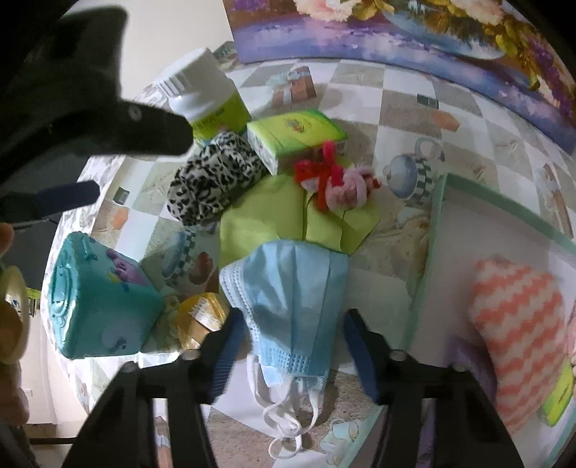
How far into the scene is the lime-green cloth at <288, 212>, counting from the camera?
1. 0.724 m 2. 0.151 m 3. 0.430 m 4. 0.255 m
2. 0.151 m
Depth to the blue face mask at <292, 299>, please.
1. 0.122 m 2. 0.224 m 3. 0.412 m
1. 0.122 m
How much farther off is the leopard-print scrunchie at <212, 184> than the pale green-rimmed box at <437, 216>?
1. 0.057 m 2. 0.084 m 3. 0.038 m
3. 0.038 m
Of the green tissue pack at <295, 135> and the checked bench at <403, 104>, which sits deeper in the scene?
1. the green tissue pack 2. the checked bench
2. the checked bench
How far away does the surface at <268, 145> sit from the point where this was shot?
1. 0.132 m 2. 0.060 m 3. 0.027 m 4. 0.012 m
1. 0.132 m
Estimate how far the blue face mask at <292, 299> lies from the surface at <333, 239> in the physical scene.
1. 0.022 m 2. 0.045 m
2. 0.045 m
